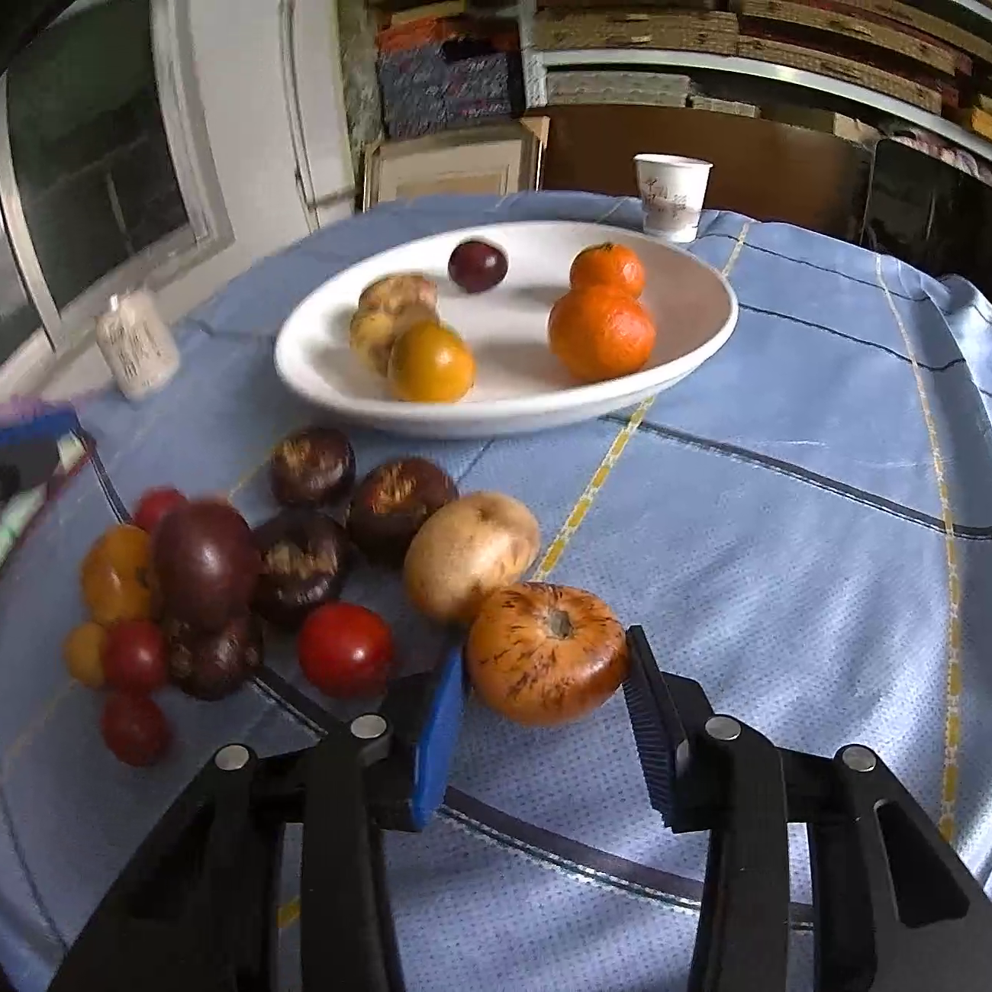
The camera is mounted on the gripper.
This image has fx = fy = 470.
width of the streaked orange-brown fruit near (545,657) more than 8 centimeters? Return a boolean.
false
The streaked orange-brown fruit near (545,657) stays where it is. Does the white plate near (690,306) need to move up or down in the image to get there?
down
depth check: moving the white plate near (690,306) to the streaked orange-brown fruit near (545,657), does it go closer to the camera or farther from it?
closer
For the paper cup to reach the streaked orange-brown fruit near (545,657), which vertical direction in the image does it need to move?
down
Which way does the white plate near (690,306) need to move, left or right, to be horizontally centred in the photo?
left
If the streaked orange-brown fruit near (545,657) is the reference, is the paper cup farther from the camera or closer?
farther
